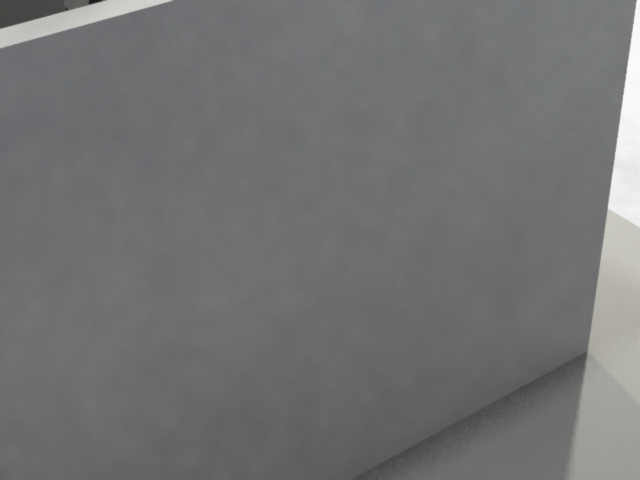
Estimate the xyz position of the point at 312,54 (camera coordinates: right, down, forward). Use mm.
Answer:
(-2, -56, 344)

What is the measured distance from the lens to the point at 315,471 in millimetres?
441

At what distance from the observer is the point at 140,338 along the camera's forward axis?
1.168ft

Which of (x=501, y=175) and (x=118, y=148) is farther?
(x=501, y=175)

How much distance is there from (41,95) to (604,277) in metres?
0.35

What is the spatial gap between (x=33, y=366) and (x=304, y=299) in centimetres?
9.9

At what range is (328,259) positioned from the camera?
39.0 centimetres

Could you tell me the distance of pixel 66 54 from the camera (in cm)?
29.5

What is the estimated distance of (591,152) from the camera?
0.45 metres

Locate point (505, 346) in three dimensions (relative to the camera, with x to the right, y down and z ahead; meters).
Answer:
(0.079, 0.045, 0.478)

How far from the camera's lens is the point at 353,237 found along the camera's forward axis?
1.286 feet

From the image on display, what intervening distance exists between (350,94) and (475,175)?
76 millimetres

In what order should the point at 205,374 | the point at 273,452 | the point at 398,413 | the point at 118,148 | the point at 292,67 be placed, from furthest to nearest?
the point at 398,413, the point at 273,452, the point at 205,374, the point at 292,67, the point at 118,148

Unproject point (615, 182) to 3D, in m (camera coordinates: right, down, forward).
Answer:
(0.581, -0.113, 2.219)

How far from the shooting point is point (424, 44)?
0.37 metres

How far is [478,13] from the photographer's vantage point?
37.7 centimetres

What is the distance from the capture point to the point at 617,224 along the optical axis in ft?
1.98

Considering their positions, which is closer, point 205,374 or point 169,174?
point 169,174

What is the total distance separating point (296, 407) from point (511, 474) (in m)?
0.10

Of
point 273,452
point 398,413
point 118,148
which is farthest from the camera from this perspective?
point 398,413

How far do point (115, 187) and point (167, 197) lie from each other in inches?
0.72

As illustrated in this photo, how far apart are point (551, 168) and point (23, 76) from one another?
224 millimetres
